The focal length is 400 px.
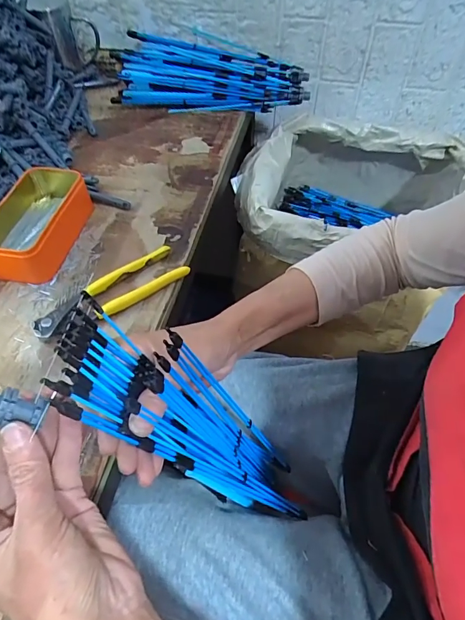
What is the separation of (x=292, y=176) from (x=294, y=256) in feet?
1.137

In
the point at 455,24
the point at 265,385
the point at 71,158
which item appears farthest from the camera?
the point at 455,24

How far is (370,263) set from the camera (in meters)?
0.401

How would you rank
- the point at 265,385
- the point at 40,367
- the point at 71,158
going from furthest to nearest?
1. the point at 71,158
2. the point at 265,385
3. the point at 40,367

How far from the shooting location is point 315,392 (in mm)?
437

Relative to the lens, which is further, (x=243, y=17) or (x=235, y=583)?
(x=243, y=17)

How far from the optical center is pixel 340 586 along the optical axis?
13.59 inches

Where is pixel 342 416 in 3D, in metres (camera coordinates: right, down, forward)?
(0.119, 0.115, 0.431)

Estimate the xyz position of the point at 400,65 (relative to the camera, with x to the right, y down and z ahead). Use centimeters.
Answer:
(28.7, -41.7, 67.8)

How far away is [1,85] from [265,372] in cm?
48.5

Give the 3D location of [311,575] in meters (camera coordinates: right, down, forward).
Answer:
(0.069, 0.231, 0.346)

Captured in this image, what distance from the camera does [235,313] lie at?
0.343 m

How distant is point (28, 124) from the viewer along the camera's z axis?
52.7 cm

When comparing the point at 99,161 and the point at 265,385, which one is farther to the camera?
the point at 99,161

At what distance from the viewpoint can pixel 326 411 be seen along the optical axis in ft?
1.412

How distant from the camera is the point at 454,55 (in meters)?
0.651

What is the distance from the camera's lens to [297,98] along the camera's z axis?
0.625m

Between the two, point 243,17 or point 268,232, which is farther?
point 243,17

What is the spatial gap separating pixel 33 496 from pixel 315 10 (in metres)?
0.730

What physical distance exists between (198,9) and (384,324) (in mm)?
584

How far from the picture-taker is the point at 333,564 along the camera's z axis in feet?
1.176

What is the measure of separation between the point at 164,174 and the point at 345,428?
0.398m

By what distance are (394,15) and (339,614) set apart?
0.792m
